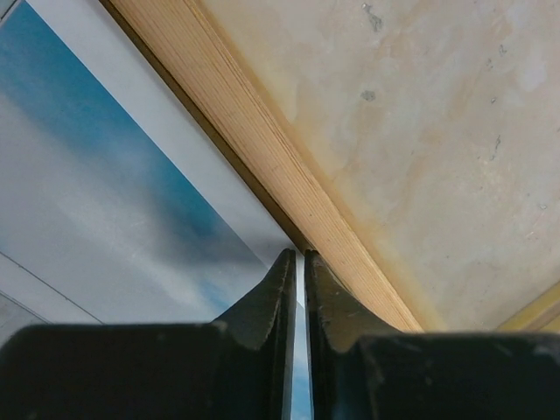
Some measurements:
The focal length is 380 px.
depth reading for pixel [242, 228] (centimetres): 14.1
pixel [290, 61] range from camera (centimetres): 12.5
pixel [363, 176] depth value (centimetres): 15.1
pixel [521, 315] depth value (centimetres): 21.7
